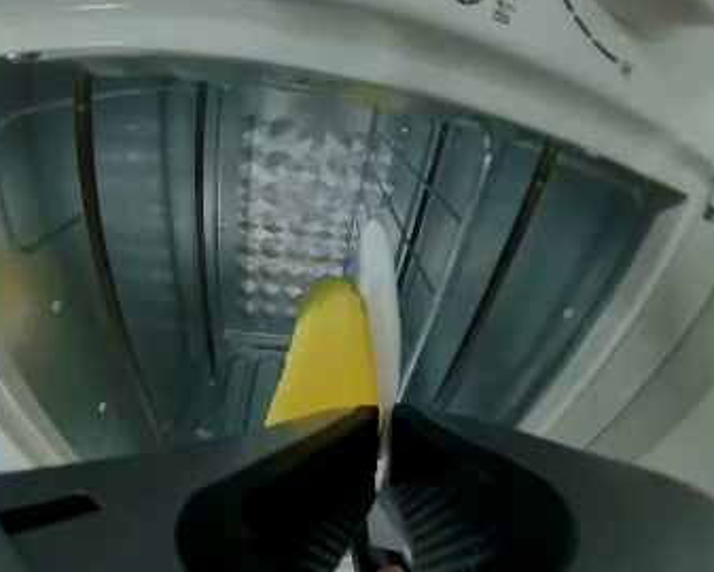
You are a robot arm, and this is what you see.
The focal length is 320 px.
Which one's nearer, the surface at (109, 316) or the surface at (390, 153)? the surface at (109, 316)
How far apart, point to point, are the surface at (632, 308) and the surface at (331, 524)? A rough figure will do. around 0.12 m
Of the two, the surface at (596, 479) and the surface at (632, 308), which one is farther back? the surface at (632, 308)
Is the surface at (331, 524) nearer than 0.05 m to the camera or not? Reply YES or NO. NO
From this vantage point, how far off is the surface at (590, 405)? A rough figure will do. around 0.12 m
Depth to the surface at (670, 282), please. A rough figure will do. around 0.08 m
